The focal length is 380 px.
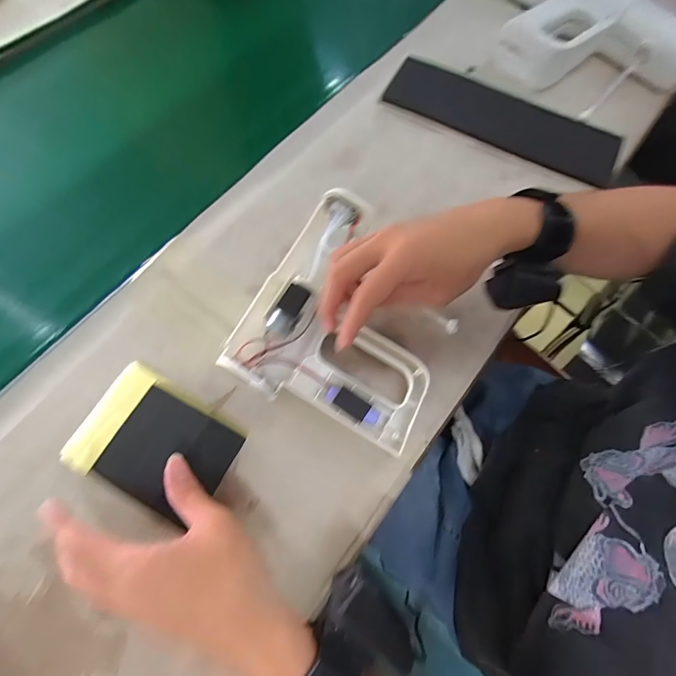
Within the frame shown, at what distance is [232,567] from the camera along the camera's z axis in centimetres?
24.3

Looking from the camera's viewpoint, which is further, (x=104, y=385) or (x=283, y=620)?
(x=104, y=385)

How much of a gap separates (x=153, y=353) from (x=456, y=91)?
0.49 m

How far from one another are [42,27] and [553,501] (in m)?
1.01

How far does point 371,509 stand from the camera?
335 mm

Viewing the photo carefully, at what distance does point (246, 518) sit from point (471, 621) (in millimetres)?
260

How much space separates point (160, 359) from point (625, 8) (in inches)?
27.61

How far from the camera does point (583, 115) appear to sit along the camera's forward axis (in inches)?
19.00

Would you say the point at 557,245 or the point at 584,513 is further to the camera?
the point at 584,513

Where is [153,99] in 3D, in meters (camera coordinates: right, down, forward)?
(-0.378, -0.487, 0.771)

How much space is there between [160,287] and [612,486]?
0.49m

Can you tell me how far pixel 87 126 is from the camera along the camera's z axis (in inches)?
30.36

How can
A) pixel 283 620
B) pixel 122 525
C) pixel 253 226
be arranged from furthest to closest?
pixel 253 226
pixel 122 525
pixel 283 620

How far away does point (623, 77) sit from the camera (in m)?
0.50

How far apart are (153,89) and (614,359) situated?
1362 mm

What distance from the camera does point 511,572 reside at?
1.213 ft

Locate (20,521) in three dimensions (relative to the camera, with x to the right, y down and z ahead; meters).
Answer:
(-0.266, 0.154, 0.315)

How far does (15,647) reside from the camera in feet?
0.95

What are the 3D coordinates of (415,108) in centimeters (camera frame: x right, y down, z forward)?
(10.2, -30.2, 49.6)

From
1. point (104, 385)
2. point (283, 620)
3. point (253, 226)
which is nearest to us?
point (283, 620)

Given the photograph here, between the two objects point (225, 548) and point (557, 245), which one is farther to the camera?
point (557, 245)

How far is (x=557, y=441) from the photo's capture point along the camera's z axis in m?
0.40

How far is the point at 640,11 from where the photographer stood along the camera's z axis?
0.47 meters
